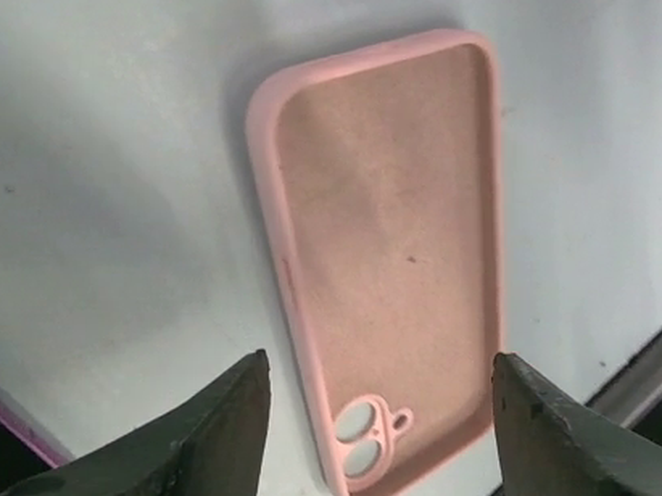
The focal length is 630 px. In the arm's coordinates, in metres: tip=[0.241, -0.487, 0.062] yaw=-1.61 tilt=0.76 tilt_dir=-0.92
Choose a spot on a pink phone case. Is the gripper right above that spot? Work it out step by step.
Pink phone case: at (376, 140)
Going straight down, the gripper lands at: (296, 307)
Error right in the picture: about 0.028 m
Error up in the picture: about 0.044 m
Picture right, in the arm's axes = (cos(yaw), sin(yaw)) = (cos(-1.61), sin(-1.61)) = (-0.039, -0.999)
Picture up, in the arm's axes = (-sin(yaw), cos(yaw)) = (0.999, -0.039)
Move = error right * picture right + error up * picture up = 0.028 * (-0.039, -0.999) + 0.044 * (0.999, -0.039) = (0.043, -0.030) m
Target = tip + move = (0.241, -0.487) + (0.043, -0.030) = (0.284, -0.517) m
Length of the move = sqrt(0.043^2 + (-0.030)^2) = 0.052 m
Lined up (within 0.02 m)? 0.052 >= 0.02, so no
